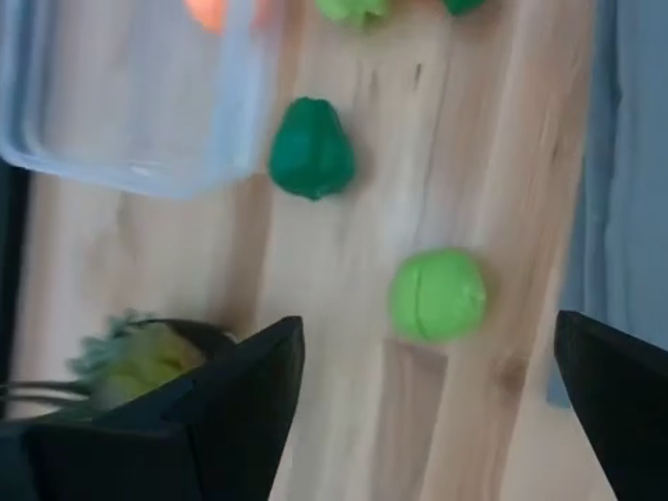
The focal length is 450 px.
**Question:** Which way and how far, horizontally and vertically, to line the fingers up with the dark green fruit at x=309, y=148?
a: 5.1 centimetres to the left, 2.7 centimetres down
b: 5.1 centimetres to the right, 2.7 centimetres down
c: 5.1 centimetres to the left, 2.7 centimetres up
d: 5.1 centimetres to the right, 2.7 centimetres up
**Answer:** c: 5.1 centimetres to the left, 2.7 centimetres up

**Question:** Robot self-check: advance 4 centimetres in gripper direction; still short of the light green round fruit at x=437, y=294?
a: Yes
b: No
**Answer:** a: Yes

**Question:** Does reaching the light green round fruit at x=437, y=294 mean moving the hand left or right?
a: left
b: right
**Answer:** b: right

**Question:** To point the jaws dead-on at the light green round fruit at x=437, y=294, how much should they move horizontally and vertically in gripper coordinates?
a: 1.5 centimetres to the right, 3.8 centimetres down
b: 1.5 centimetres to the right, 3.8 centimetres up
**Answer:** a: 1.5 centimetres to the right, 3.8 centimetres down

